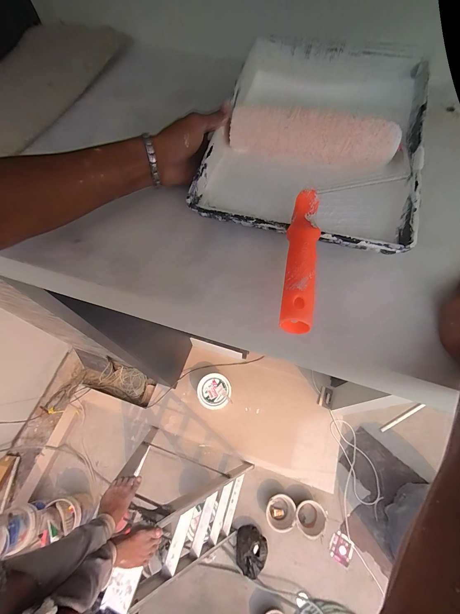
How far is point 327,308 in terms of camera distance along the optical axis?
303 millimetres

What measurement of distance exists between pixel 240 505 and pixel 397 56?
2.809m

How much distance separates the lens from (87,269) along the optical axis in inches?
12.99

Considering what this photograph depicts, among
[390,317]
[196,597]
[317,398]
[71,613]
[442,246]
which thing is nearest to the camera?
[390,317]

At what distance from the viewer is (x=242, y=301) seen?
0.314 metres

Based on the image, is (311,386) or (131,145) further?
(311,386)

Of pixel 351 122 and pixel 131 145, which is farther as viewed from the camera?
pixel 351 122

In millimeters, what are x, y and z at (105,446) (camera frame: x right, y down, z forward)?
(-1130, 1269, 2308)

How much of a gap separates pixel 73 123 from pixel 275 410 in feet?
8.430

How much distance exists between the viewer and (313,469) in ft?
7.433

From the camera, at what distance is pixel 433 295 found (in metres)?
0.306

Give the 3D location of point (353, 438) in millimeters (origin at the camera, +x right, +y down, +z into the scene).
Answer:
(1148, 1221, 2362)

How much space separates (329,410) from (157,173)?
2658 mm

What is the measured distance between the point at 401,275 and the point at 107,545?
1.127 metres

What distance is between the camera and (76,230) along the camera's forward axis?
0.360m

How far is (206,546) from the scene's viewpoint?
5.179ft

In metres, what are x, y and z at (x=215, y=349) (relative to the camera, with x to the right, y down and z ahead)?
(-0.150, 0.449, 2.671)

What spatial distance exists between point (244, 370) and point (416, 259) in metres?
2.424

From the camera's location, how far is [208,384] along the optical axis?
7.276 ft

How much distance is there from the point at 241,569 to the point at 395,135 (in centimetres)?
271.8

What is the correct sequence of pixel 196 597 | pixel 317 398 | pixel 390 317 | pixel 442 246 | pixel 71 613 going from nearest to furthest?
pixel 390 317 → pixel 442 246 → pixel 71 613 → pixel 196 597 → pixel 317 398

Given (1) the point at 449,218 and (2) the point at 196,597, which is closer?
(1) the point at 449,218

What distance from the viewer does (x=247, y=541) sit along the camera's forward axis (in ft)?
6.512
